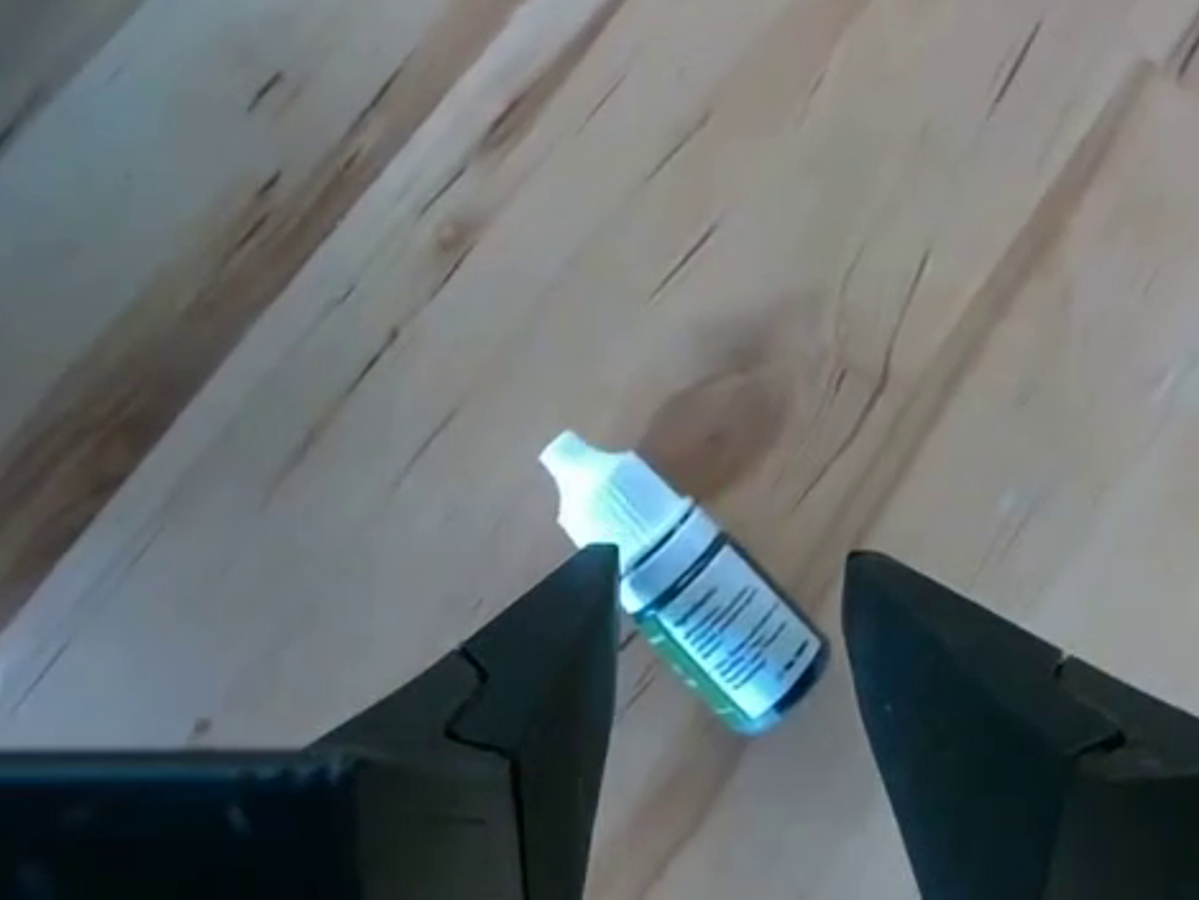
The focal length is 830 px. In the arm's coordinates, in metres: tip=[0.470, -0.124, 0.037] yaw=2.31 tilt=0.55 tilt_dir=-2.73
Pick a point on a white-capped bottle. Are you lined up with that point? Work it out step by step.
White-capped bottle: pixel (727, 630)
Where the gripper would land: (743, 590)
Gap right in the image ≈ -0.003 m
Gap up in the image ≈ -0.005 m
Image right, in the arm's axes = (cos(yaw), sin(yaw)) = (cos(2.31), sin(2.31)) = (-0.674, 0.739)
Image up, in the arm's axes = (-sin(yaw), cos(yaw)) = (-0.739, -0.674)
Move = gap right × image right + gap up × image up = -0.003 × (-0.674, 0.739) + (-0.005) × (-0.739, -0.674) = (0.006, 0.001) m
Goal = tip + move = (0.470, -0.124) + (0.006, 0.001) = (0.476, -0.123) m
Length of the move = √(0.006² + 0.001²) = 0.006 m
Lined up (within 0.02 m)? 0.006 < 0.02, so yes
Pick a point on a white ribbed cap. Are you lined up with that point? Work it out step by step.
White ribbed cap: pixel (625, 504)
Where the gripper would land: (743, 590)
Gap right in the image ≈ -0.016 m
Gap up in the image ≈ 0.012 m
Image right, in the arm's axes = (cos(yaw), sin(yaw)) = (cos(2.31), sin(2.31)) = (-0.674, 0.739)
Image up, in the arm's axes = (-sin(yaw), cos(yaw)) = (-0.739, -0.674)
Move = gap right × image right + gap up × image up = -0.016 × (-0.674, 0.739) + 0.012 × (-0.739, -0.674) = (0.002, -0.020) m
Goal = tip + move = (0.470, -0.124) + (0.002, -0.020) = (0.472, -0.144) m
Length of the move = √(0.002² + (-0.020)²) = 0.02010 m
Lined up (within 0.02 m)? 0.02010 ≥ 0.02, so no
